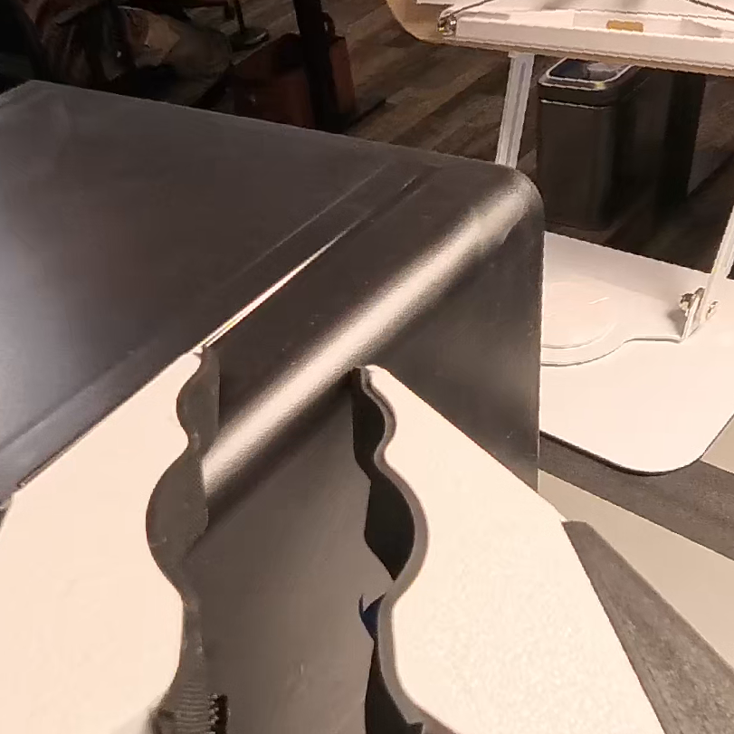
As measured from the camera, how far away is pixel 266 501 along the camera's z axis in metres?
0.14

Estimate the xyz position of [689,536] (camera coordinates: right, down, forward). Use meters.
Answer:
(0.148, 0.083, 0.351)

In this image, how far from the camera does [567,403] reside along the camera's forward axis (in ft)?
1.39

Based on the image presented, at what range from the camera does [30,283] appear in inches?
7.67

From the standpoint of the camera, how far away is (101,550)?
84 mm

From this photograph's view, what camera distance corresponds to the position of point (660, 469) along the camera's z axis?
14.94 inches

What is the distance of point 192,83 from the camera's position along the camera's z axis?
262.3 cm

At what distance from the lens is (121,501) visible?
0.09m

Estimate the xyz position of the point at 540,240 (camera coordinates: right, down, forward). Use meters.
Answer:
(0.043, -0.031, 0.201)

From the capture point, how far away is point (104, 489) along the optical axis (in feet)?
0.31

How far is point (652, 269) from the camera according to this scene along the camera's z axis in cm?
50.3
